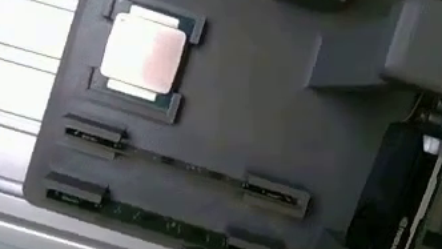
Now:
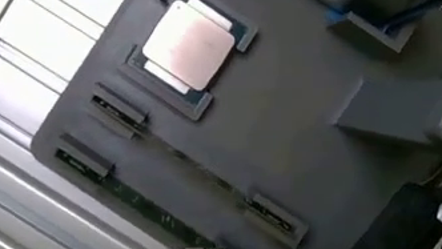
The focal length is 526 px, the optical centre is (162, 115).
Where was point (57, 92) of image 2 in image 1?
[34, 134]
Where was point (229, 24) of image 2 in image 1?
[176, 21]
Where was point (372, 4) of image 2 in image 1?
out of view
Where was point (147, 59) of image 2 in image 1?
[107, 78]
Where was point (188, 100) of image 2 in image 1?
[159, 106]
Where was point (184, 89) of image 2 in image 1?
[152, 96]
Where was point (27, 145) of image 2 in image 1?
[19, 193]
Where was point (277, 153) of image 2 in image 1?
[260, 131]
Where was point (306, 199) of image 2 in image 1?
[302, 166]
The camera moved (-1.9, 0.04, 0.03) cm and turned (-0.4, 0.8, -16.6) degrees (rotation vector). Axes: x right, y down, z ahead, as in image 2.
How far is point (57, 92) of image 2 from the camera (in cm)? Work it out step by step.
In image 1: (34, 134)
Lens distortion: small
With the camera's turn undone = (34, 134) rotated by (0.4, -0.8, 16.6) degrees = (27, 92)
Parallax in x = 27 - 57 = -30 px
Pixels from centre = 27 - 162 = -135 px
Depth = (focal length * move right - pixels from centre * move ahead) / parallax = (526 * (-1.9) - (-135) * 0.03) / (-30) = (-999.4 - (-4.05)) / (-30) = -995.35 / (-30) = 33.2 cm
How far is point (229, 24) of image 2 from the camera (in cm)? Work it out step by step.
In image 1: (176, 21)
Lens distortion: small
With the camera's turn undone = (176, 21) rotated by (0.4, -0.8, 16.6) degrees = (196, 24)
Parallax in x = 196 - 229 = -33 px
Pixels from centre = 196 - 162 = 34 px
Depth = (focal length * move right - pixels from centre * move ahead) / parallax = (526 * (-1.9) - 34 * 0.03) / (-33) = (-999.4 - 1.02) / (-33) = -1000.42 / (-33) = 30.3 cm
